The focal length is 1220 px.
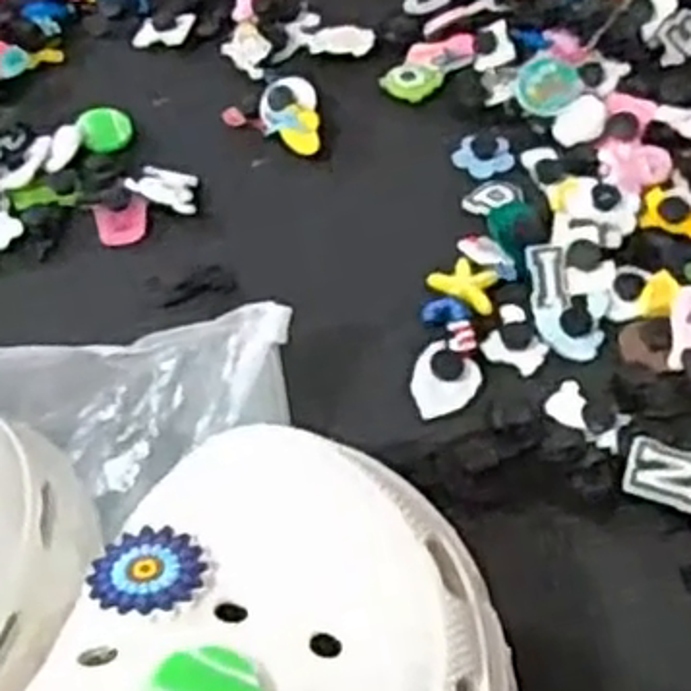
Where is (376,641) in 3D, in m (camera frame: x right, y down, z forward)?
(0.007, 0.067, 0.282)

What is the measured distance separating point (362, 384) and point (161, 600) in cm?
17.0

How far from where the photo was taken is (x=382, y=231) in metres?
0.483

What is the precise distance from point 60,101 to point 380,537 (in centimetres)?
30.5

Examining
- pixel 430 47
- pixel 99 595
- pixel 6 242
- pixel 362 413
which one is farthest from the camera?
pixel 430 47

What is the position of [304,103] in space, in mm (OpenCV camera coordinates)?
(-17, -102, 511)

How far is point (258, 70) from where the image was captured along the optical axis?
1.776ft

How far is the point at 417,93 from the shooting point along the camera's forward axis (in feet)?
1.716

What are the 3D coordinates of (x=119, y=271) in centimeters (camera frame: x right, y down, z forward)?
(-8.8, -2.9, 47.5)

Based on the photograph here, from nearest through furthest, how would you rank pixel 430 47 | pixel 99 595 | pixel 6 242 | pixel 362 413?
pixel 99 595, pixel 362 413, pixel 6 242, pixel 430 47

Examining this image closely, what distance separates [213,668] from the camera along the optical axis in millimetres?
262

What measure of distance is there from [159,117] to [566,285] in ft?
0.646

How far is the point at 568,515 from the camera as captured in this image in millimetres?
391

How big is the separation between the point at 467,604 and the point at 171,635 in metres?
0.073

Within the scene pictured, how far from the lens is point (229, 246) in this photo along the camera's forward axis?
47.6cm

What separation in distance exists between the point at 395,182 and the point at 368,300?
6.1cm

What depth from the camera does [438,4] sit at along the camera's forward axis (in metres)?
0.561

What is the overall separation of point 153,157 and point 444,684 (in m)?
0.293

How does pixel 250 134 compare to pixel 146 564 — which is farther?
pixel 250 134

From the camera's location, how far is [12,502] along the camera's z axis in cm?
31.9

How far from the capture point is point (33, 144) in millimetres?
506

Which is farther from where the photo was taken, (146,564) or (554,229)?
(554,229)

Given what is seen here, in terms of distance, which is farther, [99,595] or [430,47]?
[430,47]
